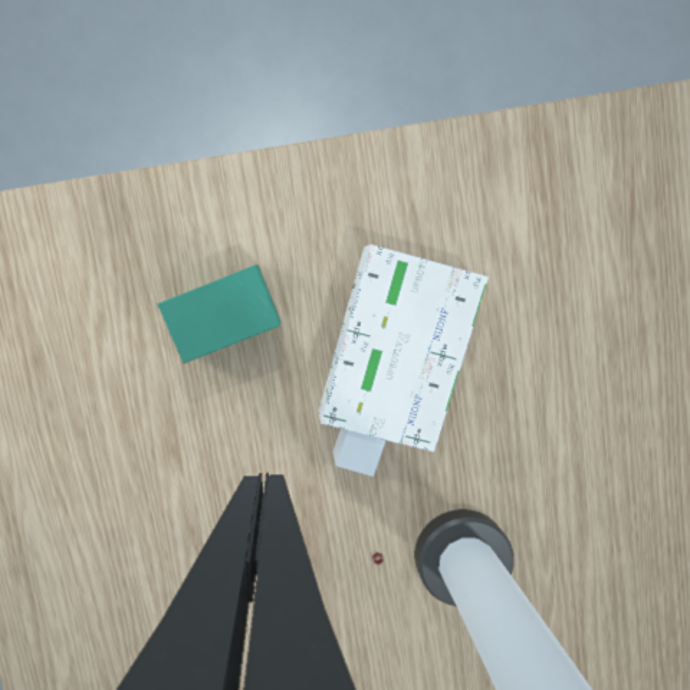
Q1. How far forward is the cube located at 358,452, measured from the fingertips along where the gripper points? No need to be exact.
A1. 29 cm along the approach axis.

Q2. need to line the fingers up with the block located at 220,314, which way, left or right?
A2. Easy: left.

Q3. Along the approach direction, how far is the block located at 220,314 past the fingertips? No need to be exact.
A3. Approx. 29 cm.

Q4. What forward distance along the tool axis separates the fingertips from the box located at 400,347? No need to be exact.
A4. About 29 cm, forward only.

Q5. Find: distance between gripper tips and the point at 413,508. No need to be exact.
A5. Around 39 cm to the point at 413,508.

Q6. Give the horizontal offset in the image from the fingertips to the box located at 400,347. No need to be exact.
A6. For the box located at 400,347: 10 cm to the right.

